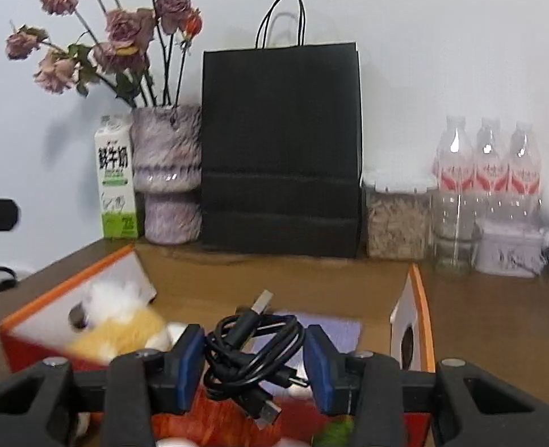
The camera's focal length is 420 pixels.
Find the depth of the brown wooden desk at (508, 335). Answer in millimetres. 405
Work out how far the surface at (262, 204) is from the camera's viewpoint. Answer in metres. 0.670
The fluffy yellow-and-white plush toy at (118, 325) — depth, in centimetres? 33.2
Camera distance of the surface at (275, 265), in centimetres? 45.7
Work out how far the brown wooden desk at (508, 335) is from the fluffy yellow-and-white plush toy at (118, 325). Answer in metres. 0.400
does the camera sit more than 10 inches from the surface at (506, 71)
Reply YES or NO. YES
